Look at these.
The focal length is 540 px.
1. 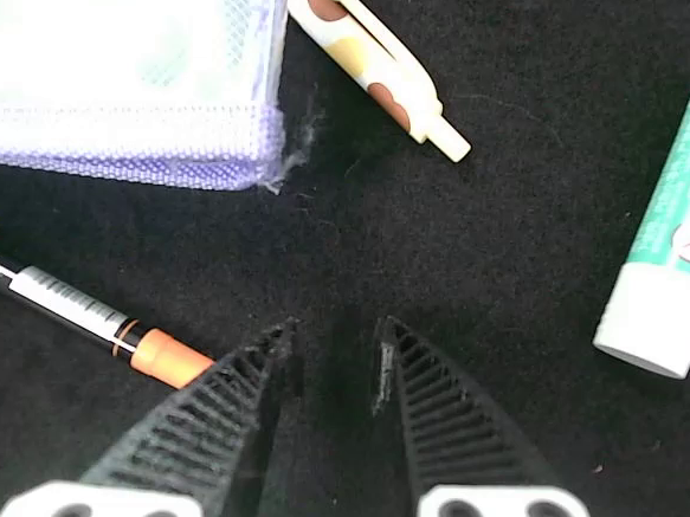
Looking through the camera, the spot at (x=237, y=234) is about 5.7in away.
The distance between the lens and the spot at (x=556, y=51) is 5.8in.
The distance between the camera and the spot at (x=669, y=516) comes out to 5.4in.
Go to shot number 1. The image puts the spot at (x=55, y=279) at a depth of 5.4in.
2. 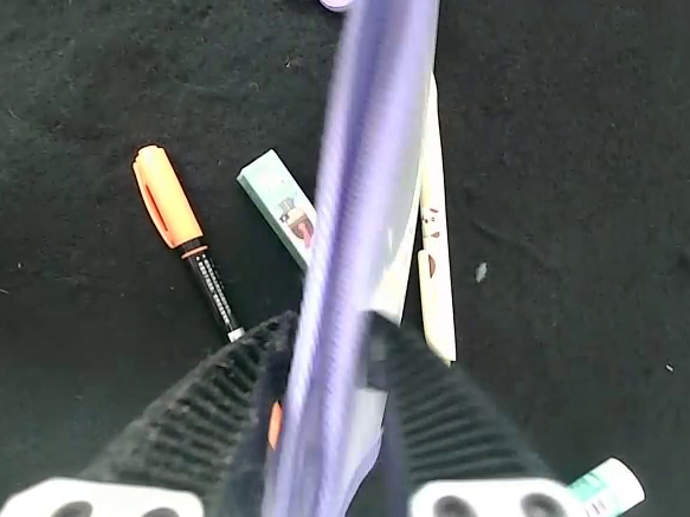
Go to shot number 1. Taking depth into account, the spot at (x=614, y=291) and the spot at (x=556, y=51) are 2.6in apart.
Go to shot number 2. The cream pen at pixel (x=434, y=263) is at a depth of 9.5in.
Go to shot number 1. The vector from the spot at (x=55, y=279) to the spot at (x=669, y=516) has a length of 6.7in.
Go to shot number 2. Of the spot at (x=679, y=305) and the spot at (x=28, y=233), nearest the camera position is the spot at (x=28, y=233).
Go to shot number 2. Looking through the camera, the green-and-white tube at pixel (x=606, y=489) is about 9.9in away.
